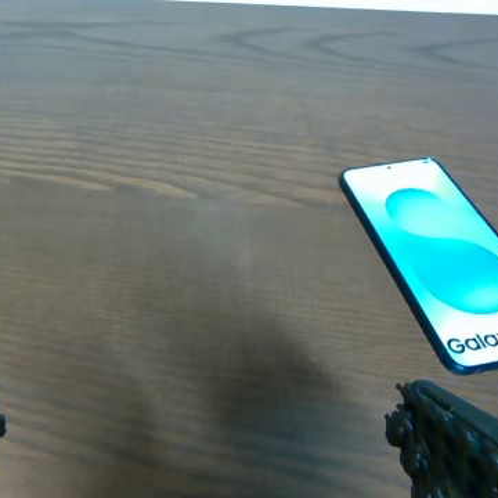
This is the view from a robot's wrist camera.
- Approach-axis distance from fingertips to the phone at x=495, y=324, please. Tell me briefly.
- Looks like 12.5 cm.
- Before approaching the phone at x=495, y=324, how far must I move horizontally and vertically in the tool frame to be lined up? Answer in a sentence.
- Move the gripper 16.3 cm to the right and 6.7 cm down.
